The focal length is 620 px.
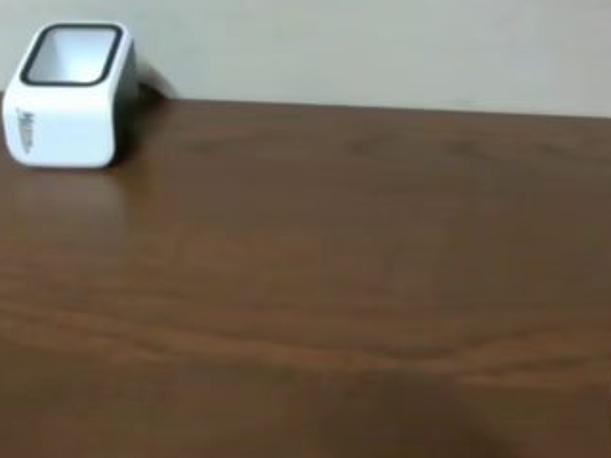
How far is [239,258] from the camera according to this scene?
1.308 feet

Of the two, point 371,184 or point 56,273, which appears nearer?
point 56,273

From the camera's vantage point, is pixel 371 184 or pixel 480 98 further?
pixel 480 98

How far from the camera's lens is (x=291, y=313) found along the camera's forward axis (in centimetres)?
35.7

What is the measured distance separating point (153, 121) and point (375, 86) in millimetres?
211

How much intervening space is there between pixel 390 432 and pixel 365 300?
92 mm

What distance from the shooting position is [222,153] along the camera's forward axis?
1.689 ft

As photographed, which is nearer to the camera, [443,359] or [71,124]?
[443,359]

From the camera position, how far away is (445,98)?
23.14 inches

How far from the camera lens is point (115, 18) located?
572 millimetres

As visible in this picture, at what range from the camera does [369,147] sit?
524 mm

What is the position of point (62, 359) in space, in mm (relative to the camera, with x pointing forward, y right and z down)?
(326, -128, 68)

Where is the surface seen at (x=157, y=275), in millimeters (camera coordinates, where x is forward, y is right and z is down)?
(383, -91, 29)

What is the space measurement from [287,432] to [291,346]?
0.179ft

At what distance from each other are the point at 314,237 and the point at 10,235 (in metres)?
0.21

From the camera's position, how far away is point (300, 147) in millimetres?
523

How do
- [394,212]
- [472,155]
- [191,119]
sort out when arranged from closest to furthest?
[394,212], [472,155], [191,119]

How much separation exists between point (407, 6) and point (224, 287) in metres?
0.32

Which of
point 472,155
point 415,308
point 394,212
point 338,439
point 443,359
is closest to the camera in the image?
point 338,439

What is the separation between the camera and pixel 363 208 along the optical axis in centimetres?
44.7

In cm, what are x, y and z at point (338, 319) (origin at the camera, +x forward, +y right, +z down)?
(35.3, 1.9, 5.1)

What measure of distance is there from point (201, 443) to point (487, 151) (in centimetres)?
35.1

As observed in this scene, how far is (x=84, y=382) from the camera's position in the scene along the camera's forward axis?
1.026 ft
